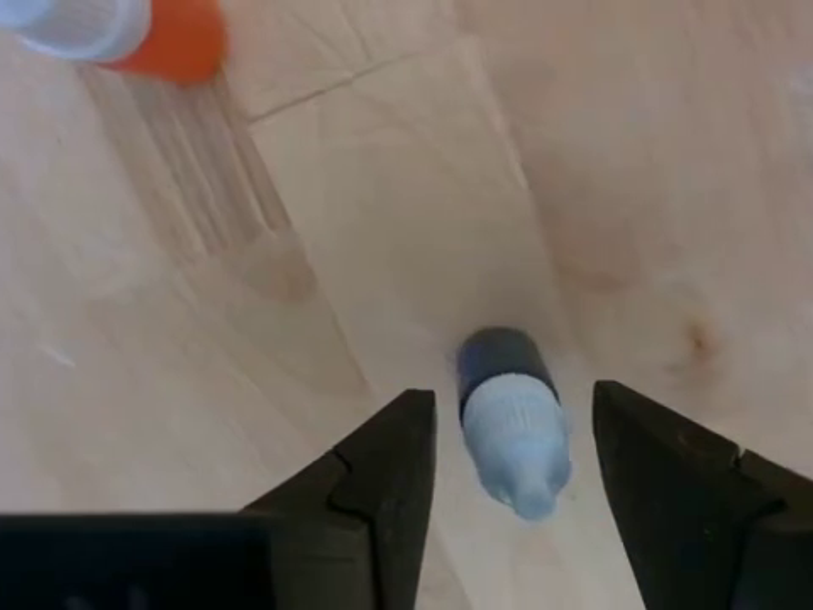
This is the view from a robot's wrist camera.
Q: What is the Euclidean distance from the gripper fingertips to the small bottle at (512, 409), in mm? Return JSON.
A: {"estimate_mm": 13}
